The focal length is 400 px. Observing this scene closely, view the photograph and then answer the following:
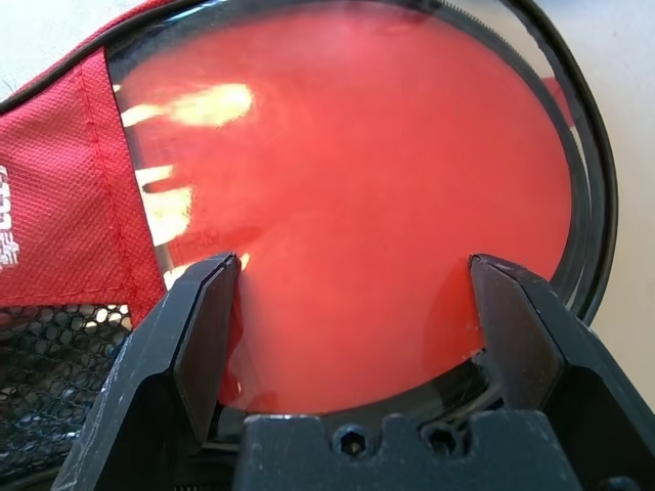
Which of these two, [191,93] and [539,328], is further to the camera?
[191,93]

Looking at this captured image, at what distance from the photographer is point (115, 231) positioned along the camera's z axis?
12.0 cm

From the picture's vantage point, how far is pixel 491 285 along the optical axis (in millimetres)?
109

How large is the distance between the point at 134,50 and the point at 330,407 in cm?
14.0

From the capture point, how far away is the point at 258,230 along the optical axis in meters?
0.130

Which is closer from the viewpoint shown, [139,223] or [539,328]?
[539,328]

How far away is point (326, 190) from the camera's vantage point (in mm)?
136

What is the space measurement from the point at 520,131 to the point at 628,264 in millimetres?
60

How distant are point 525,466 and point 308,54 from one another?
0.480 ft

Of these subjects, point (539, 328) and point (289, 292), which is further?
point (289, 292)

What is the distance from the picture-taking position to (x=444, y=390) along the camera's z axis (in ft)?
0.397

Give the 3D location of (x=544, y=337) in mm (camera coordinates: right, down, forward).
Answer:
(45, 19, 81)

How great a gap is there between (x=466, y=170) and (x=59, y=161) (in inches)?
5.31

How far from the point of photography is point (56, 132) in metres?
0.129

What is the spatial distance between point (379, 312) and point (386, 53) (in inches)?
3.93

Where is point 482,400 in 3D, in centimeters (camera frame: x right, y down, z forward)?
(4.8, 4.7, 12.1)

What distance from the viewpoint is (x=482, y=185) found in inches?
5.62

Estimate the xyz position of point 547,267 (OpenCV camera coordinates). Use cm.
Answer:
(7.6, 0.7, 13.6)

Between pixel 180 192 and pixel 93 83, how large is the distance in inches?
1.92

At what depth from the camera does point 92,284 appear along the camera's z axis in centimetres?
11.4

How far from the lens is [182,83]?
14.4 cm
